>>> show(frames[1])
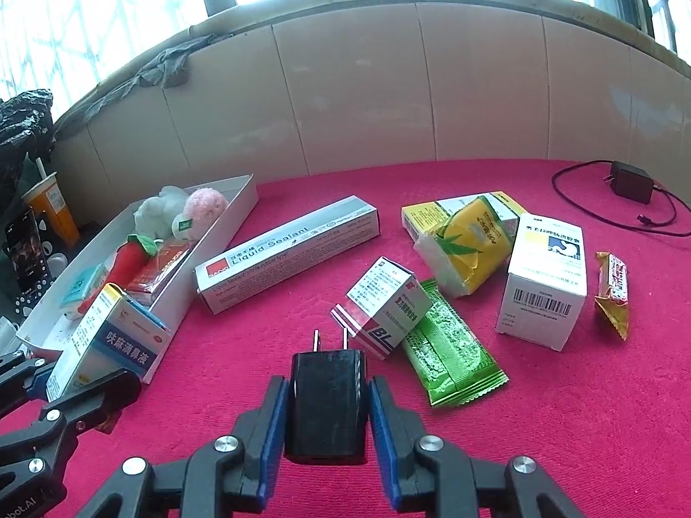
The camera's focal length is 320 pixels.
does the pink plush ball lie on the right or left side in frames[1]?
left

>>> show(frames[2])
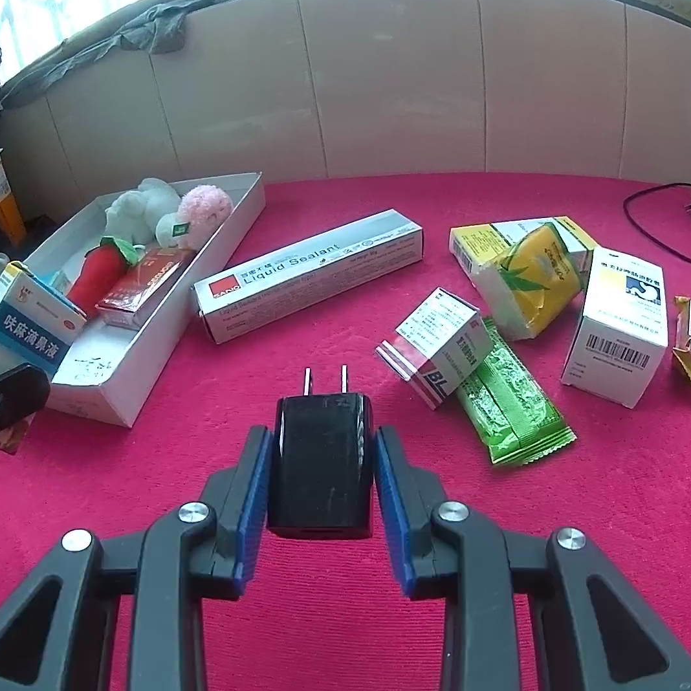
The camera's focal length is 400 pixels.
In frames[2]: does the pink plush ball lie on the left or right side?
left

